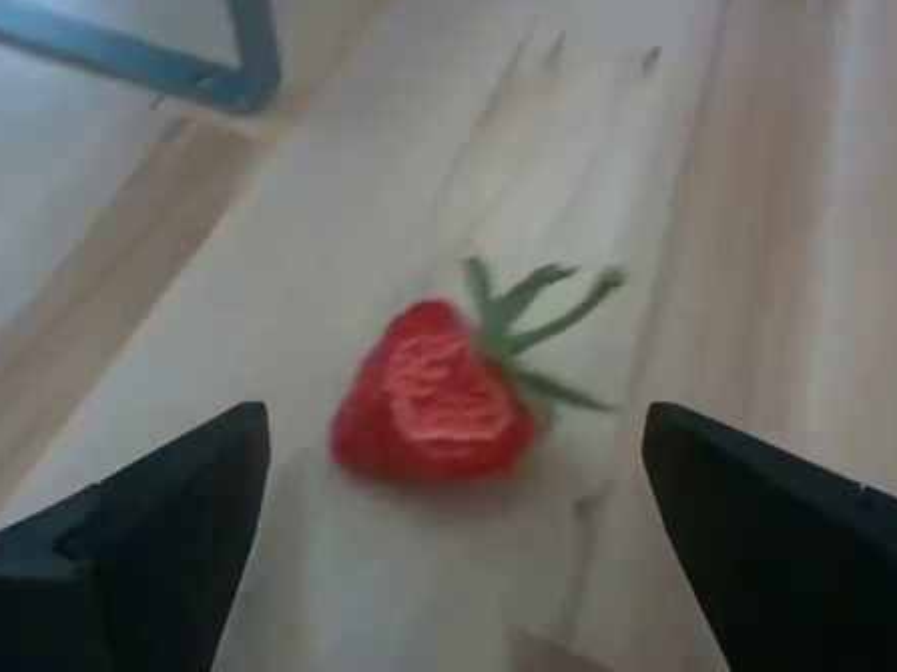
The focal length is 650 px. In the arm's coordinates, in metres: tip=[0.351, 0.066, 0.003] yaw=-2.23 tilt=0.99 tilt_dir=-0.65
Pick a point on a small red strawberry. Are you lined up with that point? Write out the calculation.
Small red strawberry: at (436, 396)
Where the gripper would land, going straight down: (469, 430)
Error right in the image ~ -0.005 m
Error up in the image ~ 0.004 m
Image right, in the arm's axes = (cos(yaw), sin(yaw)) = (cos(-2.23), sin(-2.23)) = (-0.612, -0.790)
Image up, in the arm's axes = (-sin(yaw), cos(yaw)) = (0.790, -0.612)
Move = error right * image right + error up * image up = -0.005 * (-0.612, -0.790) + 0.004 * (0.790, -0.612) = (0.006, 0.002) m
Target = tip + move = (0.351, 0.066) + (0.006, 0.002) = (0.357, 0.068) m
Length of the move = sqrt(0.006**2 + 0.002**2) = 0.006 m
Lined up (within 0.02 m)? 0.006 < 0.02, so yes
